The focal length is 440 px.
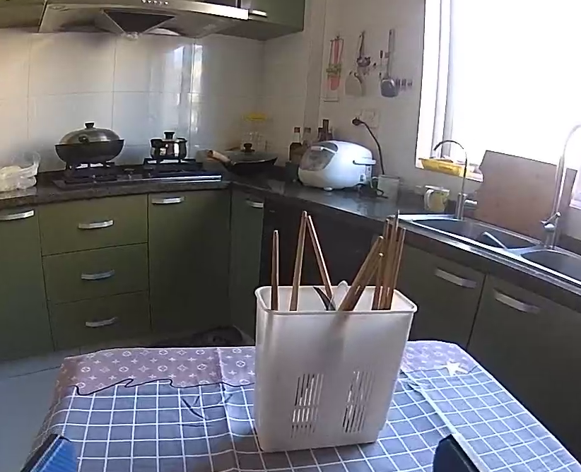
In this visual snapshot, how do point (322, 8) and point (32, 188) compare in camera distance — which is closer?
point (32, 188)

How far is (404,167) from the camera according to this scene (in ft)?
6.158

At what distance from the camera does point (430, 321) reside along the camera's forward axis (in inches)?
44.62

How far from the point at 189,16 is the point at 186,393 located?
6.236 feet

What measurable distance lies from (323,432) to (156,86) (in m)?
2.194

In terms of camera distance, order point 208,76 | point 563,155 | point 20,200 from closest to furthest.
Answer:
point 563,155, point 20,200, point 208,76

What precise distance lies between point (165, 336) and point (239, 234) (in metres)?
0.606

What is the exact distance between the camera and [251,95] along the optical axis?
253.2cm

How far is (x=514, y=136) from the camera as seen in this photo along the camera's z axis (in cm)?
155.0

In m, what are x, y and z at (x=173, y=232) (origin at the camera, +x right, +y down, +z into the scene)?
(-0.513, -0.026, 1.881)

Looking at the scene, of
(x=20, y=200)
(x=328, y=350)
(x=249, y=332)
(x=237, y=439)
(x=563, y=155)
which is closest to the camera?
(x=328, y=350)

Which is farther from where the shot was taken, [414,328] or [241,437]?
[414,328]

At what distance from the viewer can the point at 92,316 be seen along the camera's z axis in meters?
1.742

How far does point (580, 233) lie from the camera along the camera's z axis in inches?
49.07

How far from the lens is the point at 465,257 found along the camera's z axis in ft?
3.391

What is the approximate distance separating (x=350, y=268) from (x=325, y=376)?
3.347 ft

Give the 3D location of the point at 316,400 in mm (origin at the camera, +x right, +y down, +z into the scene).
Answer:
(26, 153, 386)

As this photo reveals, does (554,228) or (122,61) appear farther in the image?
(122,61)

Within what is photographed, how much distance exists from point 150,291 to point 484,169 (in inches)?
59.11

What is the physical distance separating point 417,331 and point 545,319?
40.3cm

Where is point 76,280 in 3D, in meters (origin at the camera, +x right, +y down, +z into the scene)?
(-0.892, 0.159, 1.663)

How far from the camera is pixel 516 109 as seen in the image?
60.27 inches

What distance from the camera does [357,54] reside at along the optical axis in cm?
202.7
